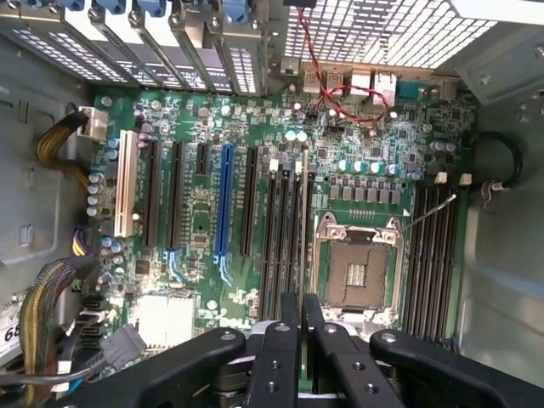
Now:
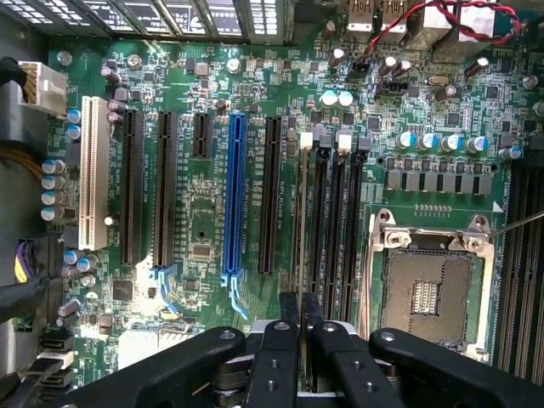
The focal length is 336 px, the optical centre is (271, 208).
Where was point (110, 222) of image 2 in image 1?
[137, 217]
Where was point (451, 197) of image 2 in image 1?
[374, 205]
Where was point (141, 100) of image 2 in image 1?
[160, 132]
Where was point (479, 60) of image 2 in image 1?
[391, 114]
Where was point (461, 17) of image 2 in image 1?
[375, 88]
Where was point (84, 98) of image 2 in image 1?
[122, 131]
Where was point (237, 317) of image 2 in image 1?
[224, 287]
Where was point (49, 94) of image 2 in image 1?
[98, 128]
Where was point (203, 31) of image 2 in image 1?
[204, 85]
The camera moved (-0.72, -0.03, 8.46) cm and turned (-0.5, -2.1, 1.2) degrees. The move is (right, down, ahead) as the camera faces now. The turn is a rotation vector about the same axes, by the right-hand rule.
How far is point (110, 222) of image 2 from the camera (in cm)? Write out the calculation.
Same point in image 1: (137, 217)
Lens distortion: small
Without the rotation = (137, 217) rotated by (0.5, 2.1, -1.2) degrees = (151, 217)
Shift in x = 151 - 110 = 41 px
Pixels from centre = 151 - 271 = -120 px
Depth = (focal length * move right - pixels from centre * move ahead) / shift = (336 * (-0.72) - (-120) * 8.46) / 41 = (-241.92 - (-1015.2)) / 41 = 773.28 / 41 = 18.9 cm
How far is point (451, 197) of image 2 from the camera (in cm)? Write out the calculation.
Same point in image 1: (374, 205)
Lens distortion: small
Without the rotation = (374, 205) rotated by (0.5, 2.1, -1.2) degrees = (388, 200)
Shift in x = 388 - 451 = -63 px
Pixels from centre = 388 - 271 = 117 px
Depth = (focal length * move right - pixels from centre * move ahead) / shift = (336 * (-0.72) - 117 * 8.46) / (-63) = (-241.92 - 989.82) / (-63) = -1231.74 / (-63) = 19.6 cm
